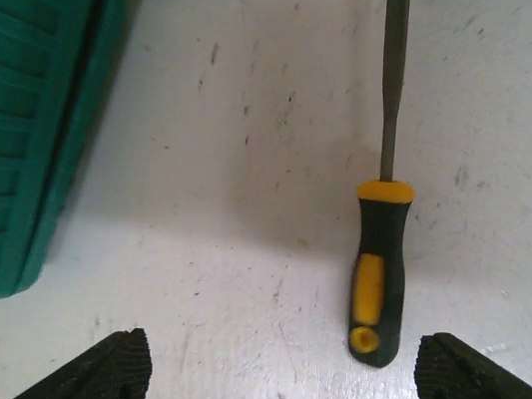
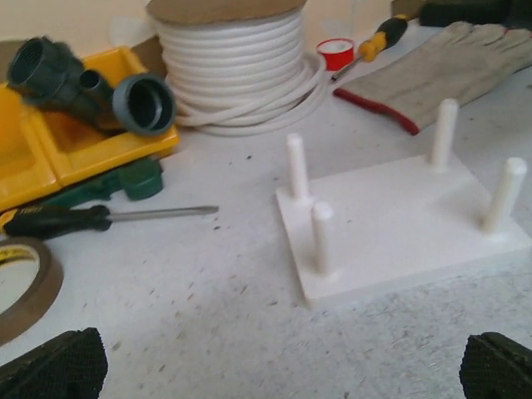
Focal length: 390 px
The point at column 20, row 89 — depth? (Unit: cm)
roughly 36 cm
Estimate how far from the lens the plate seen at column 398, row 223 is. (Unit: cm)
roughly 29 cm
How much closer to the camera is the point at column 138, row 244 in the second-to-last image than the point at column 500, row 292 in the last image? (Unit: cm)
9 cm
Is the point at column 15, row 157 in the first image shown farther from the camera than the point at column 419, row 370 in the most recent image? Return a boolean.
false
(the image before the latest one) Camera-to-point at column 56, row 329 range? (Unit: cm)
roughly 17 cm
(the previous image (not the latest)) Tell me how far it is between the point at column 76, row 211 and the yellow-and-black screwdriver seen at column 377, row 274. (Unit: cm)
roughly 12 cm
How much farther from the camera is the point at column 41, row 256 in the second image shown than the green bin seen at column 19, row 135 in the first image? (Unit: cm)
19 cm
